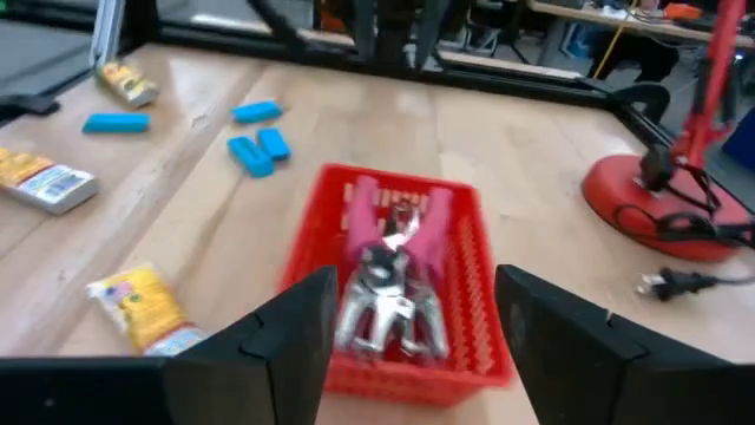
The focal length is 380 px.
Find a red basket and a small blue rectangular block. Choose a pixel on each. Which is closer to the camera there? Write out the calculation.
Red basket: at (396, 381), depth ≈ 17.4 cm
Small blue rectangular block: at (255, 112), depth ≈ 41.8 cm
Comparison: 17.4 < 41.8
Answer: red basket
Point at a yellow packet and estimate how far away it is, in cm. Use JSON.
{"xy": [132, 294], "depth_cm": 21.3}
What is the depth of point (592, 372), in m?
0.065
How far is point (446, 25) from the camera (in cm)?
25.9
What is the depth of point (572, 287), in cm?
29.3
